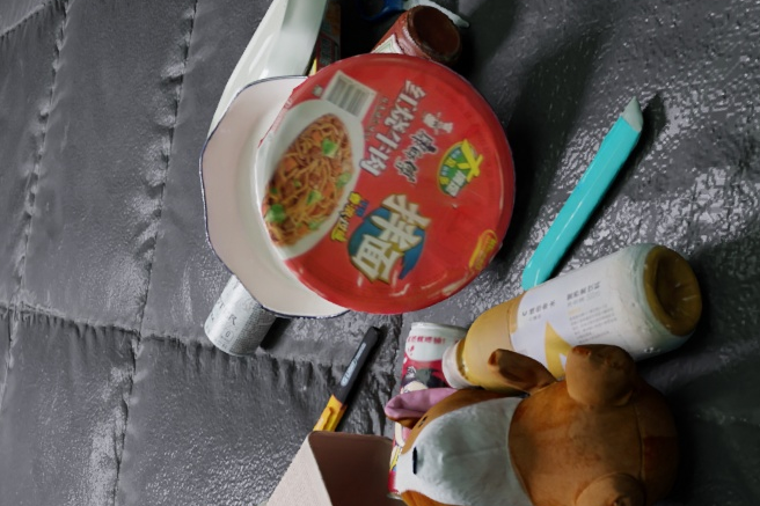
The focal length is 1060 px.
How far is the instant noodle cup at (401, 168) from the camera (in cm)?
80.9
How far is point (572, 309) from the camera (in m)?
0.661
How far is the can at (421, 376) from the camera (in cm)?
79.7
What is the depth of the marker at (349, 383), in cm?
92.7
